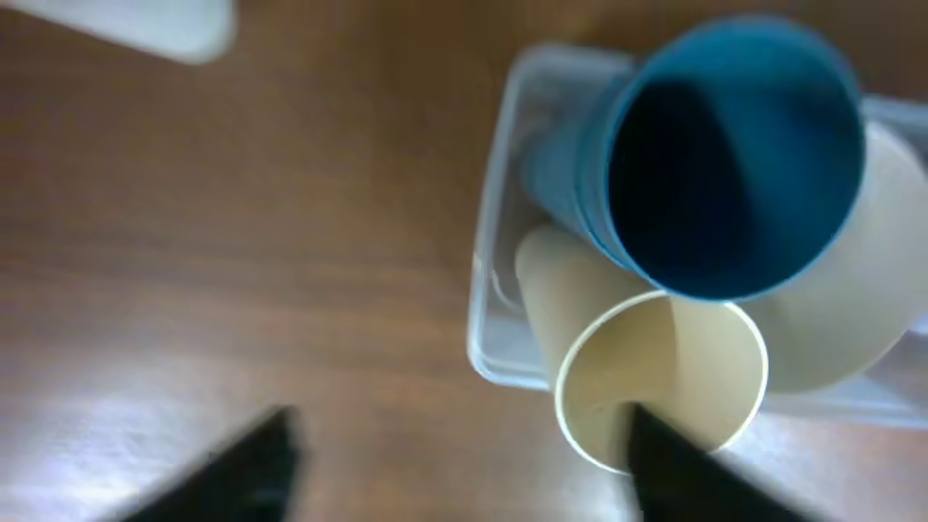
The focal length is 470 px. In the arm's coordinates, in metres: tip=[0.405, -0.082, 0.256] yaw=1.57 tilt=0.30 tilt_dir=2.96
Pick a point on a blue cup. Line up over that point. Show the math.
Blue cup: at (698, 171)
Spot straight below the gripper: (443, 249)
Offset right in the image ≈ 0.122 m
Offset up in the image ≈ 0.057 m
Image right, in the arm's axes = (cos(yaw), sin(yaw)) = (cos(1.57), sin(1.57)) = (0.001, 1.000)
Image up, in the arm's axes = (-sin(yaw), cos(yaw)) = (-1.000, 0.001)
Move = offset right × image right + offset up × image up = 0.122 × (0.001, 1.000) + 0.057 × (-1.000, 0.001) = (-0.057, 0.122) m
New position = tip + move = (0.405, -0.082) + (-0.057, 0.122) = (0.348, 0.040) m
Length of the move = √((-0.057)² + 0.122²) = 0.135 m
Lined up before the move (within 0.02 m)? 0.135 ≥ 0.02, so no
